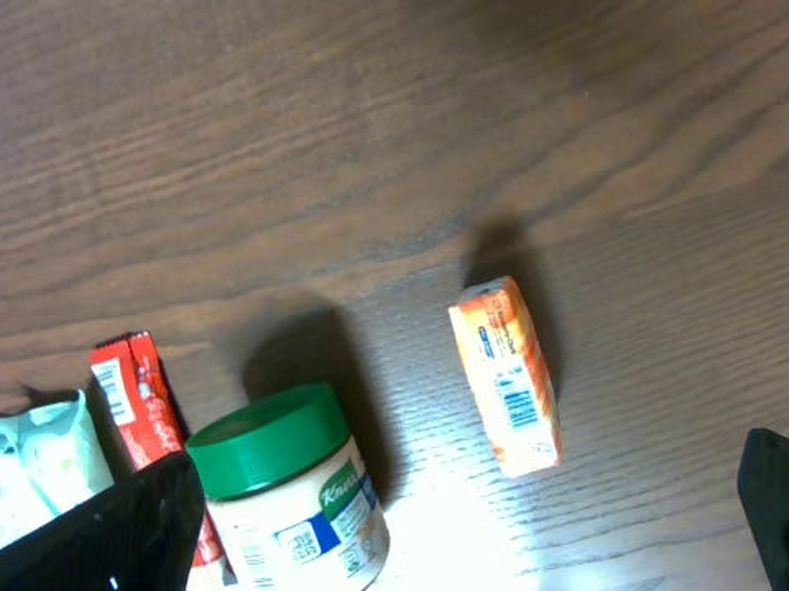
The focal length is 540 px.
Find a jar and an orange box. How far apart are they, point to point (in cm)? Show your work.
Jar: at (291, 499), depth ~ 20.9 cm
Orange box: at (497, 339), depth ~ 20.6 cm
Difference across the image ~ 10.3 cm
Depth difference = 20.9 - 20.6 = 0.3 cm
Total distance = sqrt(difference across the image**2 + depth difference**2) = sqrt(10.3**2 + 0.3**2) = 10.3 cm
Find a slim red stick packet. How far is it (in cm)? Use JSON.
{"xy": [124, 360], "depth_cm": 26.8}
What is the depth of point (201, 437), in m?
0.226
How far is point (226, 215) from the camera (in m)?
0.262
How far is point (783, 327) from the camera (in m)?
0.251
